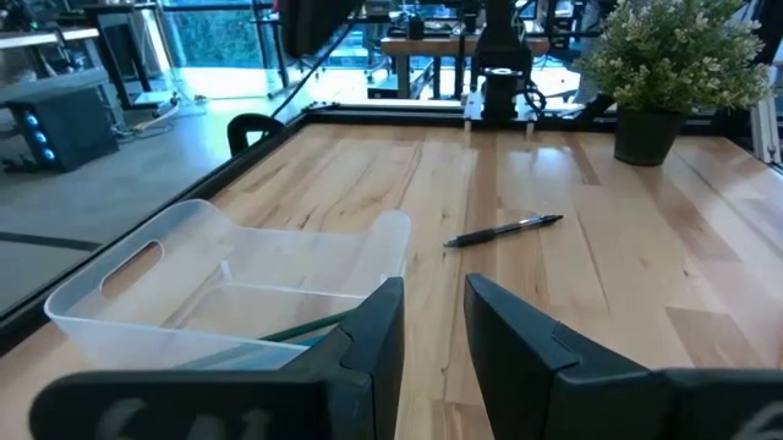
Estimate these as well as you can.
How far is the black pen at (477, 237) displaced sideways from the gripper fingers? 2.8 in to the right
The black pen at (477, 237): how far in front of the fingers, along the direction the hand points? 10.9 in
